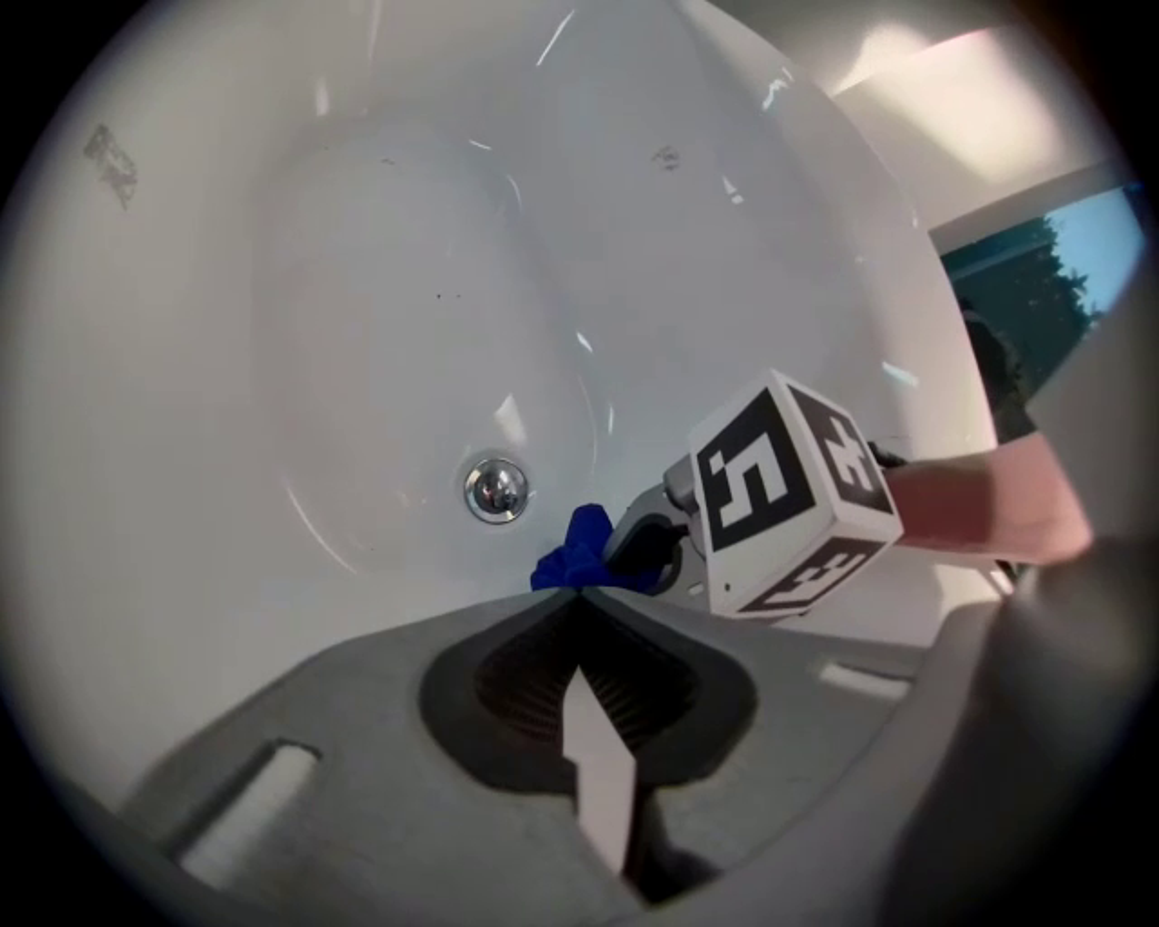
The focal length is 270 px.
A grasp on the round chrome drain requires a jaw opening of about 61 millimeters.
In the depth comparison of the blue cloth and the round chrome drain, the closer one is the blue cloth.
